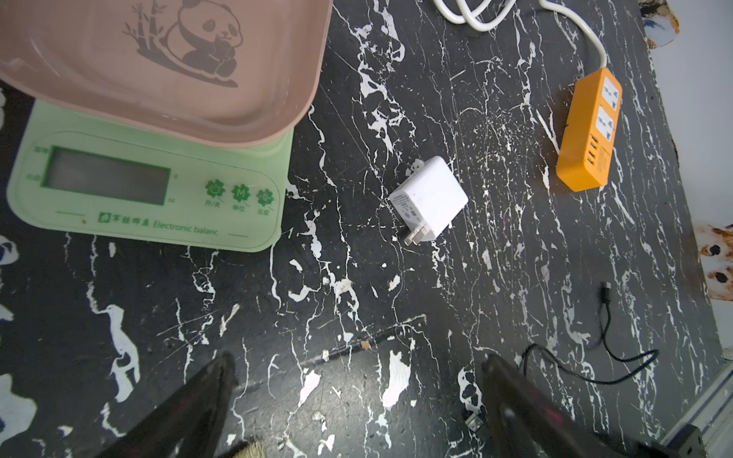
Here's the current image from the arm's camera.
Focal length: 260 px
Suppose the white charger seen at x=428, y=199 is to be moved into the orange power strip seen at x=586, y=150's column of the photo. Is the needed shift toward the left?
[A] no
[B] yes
[A] no

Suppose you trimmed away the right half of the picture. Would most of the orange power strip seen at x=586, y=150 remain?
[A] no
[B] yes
[A] no

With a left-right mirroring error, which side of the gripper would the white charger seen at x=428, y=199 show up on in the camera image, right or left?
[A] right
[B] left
[B] left

